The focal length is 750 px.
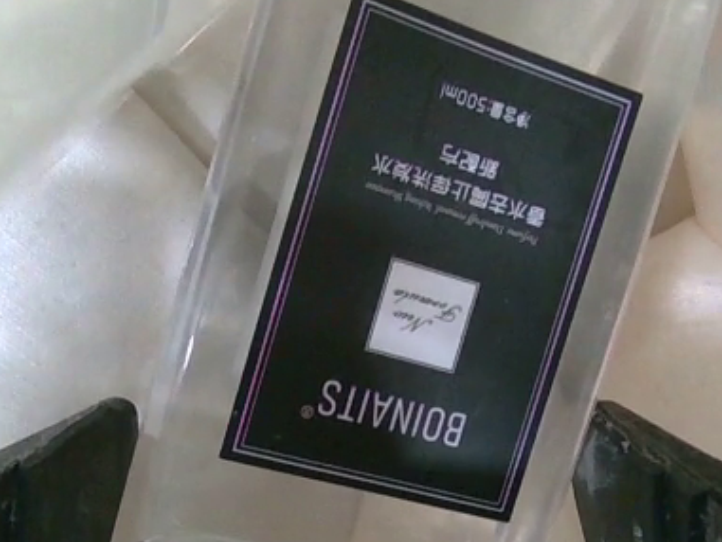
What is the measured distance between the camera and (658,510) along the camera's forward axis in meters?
0.100

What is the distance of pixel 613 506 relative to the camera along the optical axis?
11.9 cm

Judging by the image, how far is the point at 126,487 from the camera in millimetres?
144

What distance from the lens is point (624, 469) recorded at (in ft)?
0.373

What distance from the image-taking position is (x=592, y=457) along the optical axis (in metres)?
0.131

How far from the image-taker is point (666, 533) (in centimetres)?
9.7

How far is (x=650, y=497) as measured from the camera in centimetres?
10.3

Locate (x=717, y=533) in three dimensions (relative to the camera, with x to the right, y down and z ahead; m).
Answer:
(0.042, 0.031, 0.083)

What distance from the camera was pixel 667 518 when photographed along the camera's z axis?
0.317ft

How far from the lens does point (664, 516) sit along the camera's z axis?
98 mm
